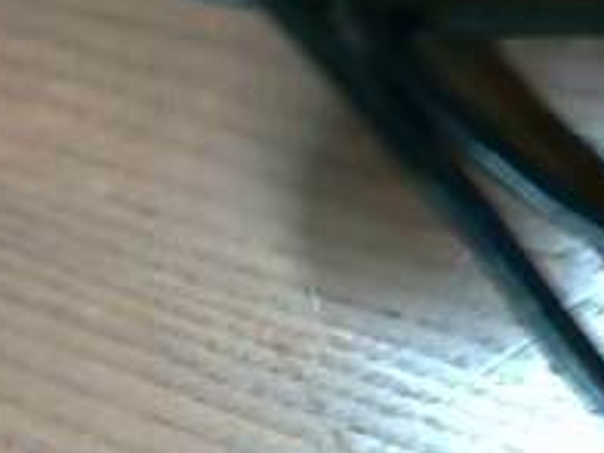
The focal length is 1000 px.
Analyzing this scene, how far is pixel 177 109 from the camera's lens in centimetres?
13.1

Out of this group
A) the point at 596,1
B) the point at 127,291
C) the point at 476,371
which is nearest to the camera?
the point at 596,1

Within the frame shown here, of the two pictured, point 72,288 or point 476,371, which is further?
point 72,288

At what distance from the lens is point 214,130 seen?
0.422 ft

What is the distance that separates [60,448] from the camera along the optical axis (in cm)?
16.6

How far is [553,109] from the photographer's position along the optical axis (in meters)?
0.104

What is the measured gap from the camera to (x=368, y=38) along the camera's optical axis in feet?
0.360

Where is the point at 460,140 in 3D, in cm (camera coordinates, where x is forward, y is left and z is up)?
(10.9, -1.8, 0.9)

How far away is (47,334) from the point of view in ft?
0.517

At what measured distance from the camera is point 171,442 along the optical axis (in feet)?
0.503

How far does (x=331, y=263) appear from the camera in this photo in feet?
0.416

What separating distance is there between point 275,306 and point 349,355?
0.038ft

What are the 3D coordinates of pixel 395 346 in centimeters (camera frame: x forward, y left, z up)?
(12.6, -1.2, -1.5)

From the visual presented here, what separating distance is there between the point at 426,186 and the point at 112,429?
6.9 centimetres

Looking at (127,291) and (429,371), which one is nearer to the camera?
(429,371)

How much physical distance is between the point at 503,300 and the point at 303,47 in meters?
0.037
